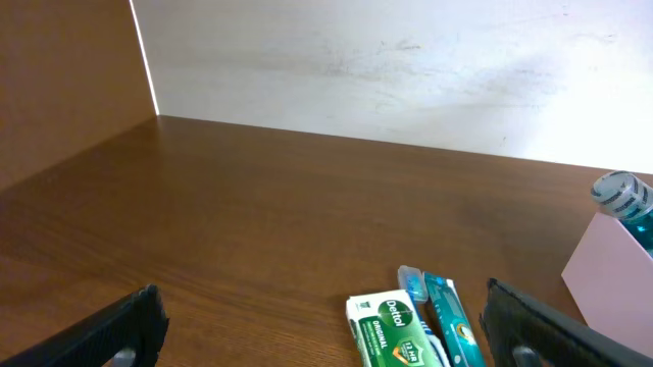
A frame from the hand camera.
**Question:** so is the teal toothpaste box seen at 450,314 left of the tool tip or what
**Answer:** No

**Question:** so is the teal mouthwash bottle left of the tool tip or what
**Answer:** No

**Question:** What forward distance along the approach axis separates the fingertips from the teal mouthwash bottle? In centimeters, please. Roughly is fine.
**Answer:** 16

